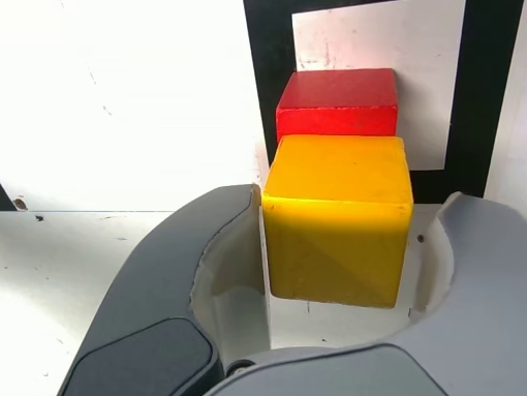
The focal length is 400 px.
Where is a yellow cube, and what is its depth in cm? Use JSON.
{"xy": [338, 199], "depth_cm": 10.5}
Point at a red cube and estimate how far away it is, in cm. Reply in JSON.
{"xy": [322, 101], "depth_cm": 13.7}
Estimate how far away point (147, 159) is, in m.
0.209
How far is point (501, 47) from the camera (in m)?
0.145
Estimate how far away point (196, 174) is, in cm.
20.8
